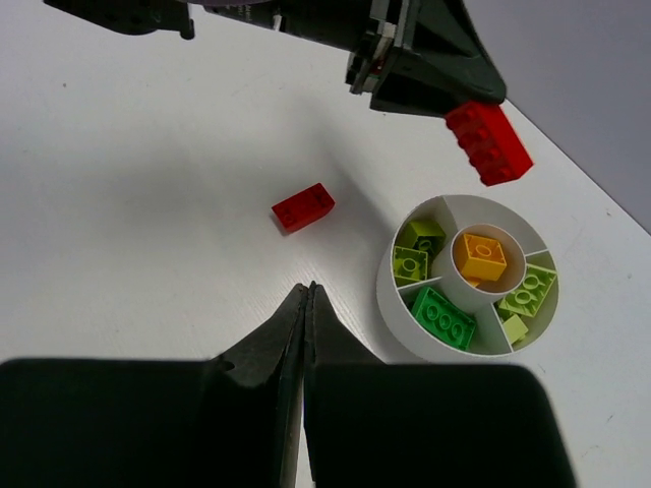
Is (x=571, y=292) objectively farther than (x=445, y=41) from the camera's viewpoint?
Yes

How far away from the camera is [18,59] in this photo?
1.677 feet

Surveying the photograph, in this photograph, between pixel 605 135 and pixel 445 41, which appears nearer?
pixel 445 41

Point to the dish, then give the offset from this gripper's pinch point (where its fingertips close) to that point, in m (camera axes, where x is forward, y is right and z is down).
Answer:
(399, 306), offset (0.177, 0.066, 0.030)

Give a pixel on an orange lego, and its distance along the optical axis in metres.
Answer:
(480, 257), 0.323 metres

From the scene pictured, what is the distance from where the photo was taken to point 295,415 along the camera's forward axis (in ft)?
0.16

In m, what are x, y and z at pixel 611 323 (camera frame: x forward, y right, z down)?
(0.429, 0.312, 0.081)

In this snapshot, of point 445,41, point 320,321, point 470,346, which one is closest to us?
point 320,321

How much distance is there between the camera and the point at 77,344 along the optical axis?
37.7 centimetres

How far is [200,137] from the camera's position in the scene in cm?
48.4

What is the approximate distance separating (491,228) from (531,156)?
24.9 centimetres

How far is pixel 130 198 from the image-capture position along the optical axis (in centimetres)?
44.3

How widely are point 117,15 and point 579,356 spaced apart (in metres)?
0.50

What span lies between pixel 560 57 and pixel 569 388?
0.38 metres

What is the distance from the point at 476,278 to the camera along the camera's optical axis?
1.086ft

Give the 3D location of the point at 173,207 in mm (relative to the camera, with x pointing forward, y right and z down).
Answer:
(443, -170, -47)

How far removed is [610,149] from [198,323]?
51.1cm

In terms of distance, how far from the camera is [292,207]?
43.2 centimetres

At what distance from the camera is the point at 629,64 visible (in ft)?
1.36
